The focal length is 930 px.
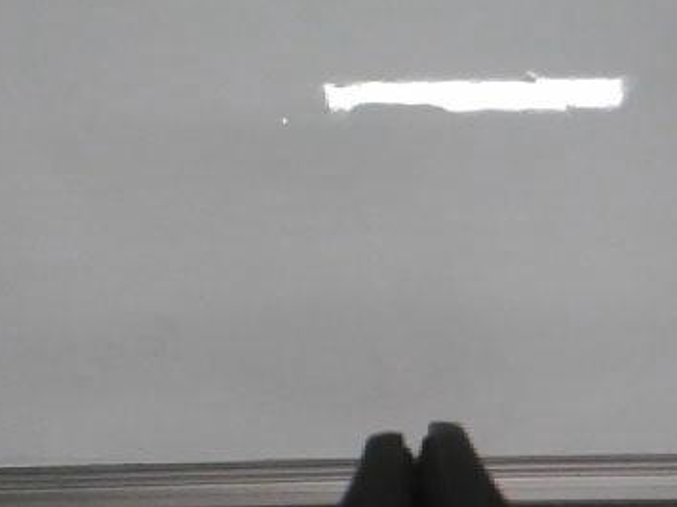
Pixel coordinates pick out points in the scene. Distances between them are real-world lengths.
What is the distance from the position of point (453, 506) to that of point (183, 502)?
284 mm

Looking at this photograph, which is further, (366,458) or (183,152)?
(183,152)

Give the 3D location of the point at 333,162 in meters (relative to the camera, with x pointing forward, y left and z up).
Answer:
(0.340, 0.002, 0.033)

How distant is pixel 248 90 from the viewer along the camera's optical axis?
1.109ft

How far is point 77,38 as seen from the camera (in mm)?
339

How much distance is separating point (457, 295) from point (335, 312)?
1.80 inches

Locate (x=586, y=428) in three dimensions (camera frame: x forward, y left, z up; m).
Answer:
(0.348, -0.094, -0.067)

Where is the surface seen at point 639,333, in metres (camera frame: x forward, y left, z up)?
(0.341, -0.113, -0.030)

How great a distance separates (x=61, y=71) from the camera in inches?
13.44

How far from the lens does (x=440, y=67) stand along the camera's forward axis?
1.088 ft

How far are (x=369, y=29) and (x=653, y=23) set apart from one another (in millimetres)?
101

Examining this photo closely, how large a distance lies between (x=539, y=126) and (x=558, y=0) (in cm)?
4.4

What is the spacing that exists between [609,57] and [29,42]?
205mm

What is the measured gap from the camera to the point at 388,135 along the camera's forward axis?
0.337 m

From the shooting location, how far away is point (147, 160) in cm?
34.5

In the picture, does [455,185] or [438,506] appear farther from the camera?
[455,185]

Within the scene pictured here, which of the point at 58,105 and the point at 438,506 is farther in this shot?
the point at 58,105

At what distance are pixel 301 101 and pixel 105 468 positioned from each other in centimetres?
15.7

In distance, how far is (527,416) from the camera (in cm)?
34.9

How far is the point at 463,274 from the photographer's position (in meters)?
0.343

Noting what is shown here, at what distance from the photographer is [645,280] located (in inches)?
13.31
